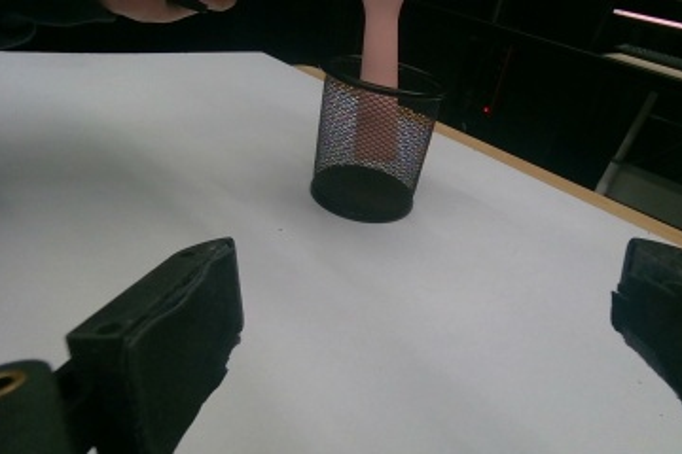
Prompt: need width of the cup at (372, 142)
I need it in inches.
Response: 3.0

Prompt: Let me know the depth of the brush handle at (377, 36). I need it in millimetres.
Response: 277

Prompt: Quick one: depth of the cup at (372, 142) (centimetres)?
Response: 27.1

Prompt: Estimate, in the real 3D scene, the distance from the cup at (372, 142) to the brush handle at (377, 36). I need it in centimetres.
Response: 7.3

